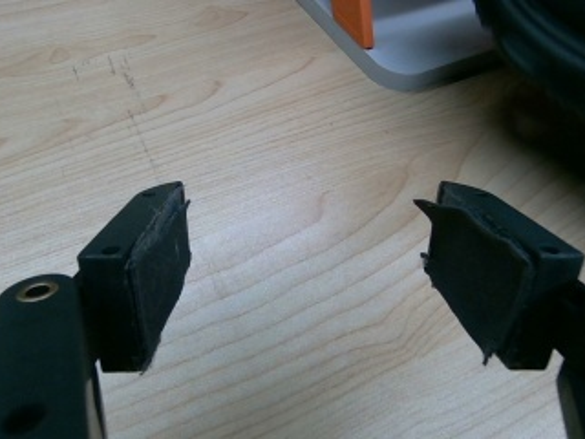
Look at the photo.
The vector from the surface at (315,202) to the surface at (218,28) has a length of 15.0 cm.
The surface at (148,286) lies at a distance from the surface at (560,32) of about 19.1 cm.
Seen from the camera, the surface at (19,75) lies at a depth of 22.0 cm.
The depth at the surface at (560,32) is 16.8 cm.
